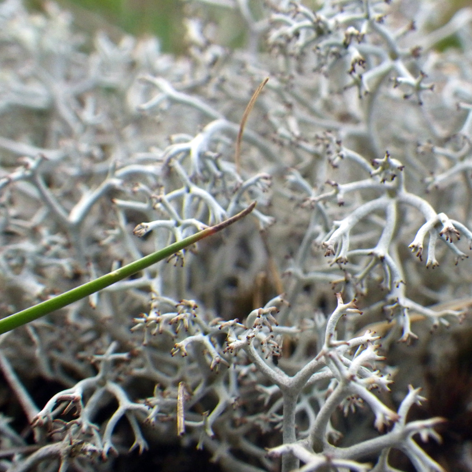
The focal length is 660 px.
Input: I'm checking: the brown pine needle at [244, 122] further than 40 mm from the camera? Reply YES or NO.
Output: YES
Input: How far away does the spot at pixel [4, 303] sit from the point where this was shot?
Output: 86 mm
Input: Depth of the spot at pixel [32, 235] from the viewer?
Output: 89 mm
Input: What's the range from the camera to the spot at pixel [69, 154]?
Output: 99 mm
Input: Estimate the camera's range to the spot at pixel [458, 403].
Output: 90 mm
